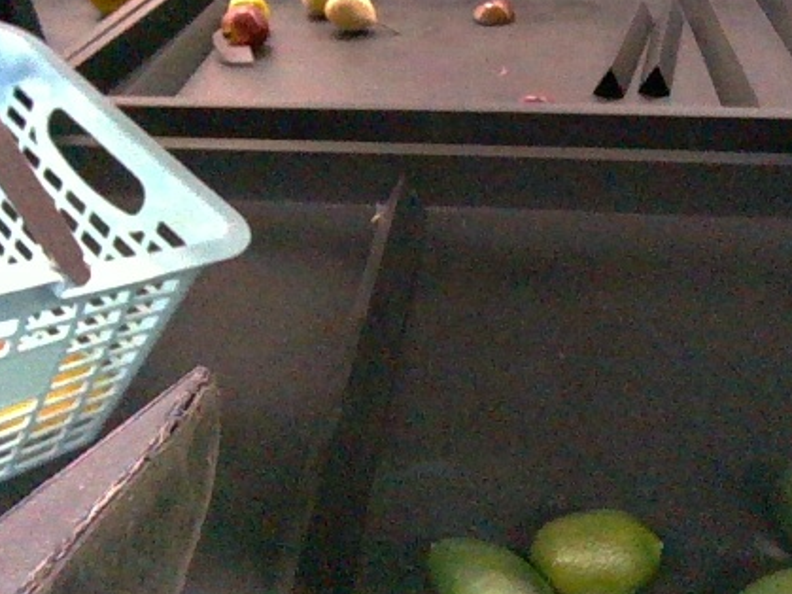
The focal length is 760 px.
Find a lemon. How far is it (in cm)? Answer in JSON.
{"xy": [598, 555], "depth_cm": 47.1}
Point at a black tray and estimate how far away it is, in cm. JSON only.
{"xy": [636, 328], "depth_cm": 71.4}
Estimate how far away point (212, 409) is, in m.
0.098
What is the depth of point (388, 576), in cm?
50.5
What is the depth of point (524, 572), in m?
0.461
